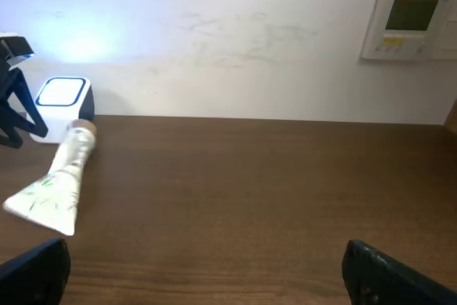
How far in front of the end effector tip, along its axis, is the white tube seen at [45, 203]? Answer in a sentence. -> The forward distance from the fingertips along the gripper's axis to the white tube is 0.193 meters.
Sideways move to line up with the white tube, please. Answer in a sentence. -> In the left-right direction, the white tube is displaced from the claw by 0.185 meters to the left.
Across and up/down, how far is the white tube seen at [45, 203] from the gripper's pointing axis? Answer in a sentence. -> The sideways and vertical offset from the gripper's axis to the white tube seen at [45, 203] is 0.185 meters to the left and 0.118 meters down.
